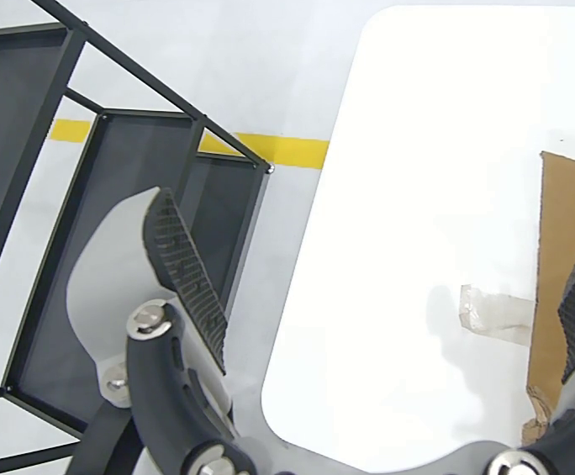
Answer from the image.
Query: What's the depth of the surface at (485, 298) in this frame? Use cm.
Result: Its depth is about 41.2 cm.
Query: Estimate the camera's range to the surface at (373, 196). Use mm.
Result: It's 494 mm away.
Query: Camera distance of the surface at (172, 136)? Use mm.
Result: 1067 mm from the camera.
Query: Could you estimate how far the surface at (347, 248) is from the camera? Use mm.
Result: It's roughly 494 mm from the lens.
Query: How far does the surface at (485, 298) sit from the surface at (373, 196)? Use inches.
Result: Close to 7.0 in.
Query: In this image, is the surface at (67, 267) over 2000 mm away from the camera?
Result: No.
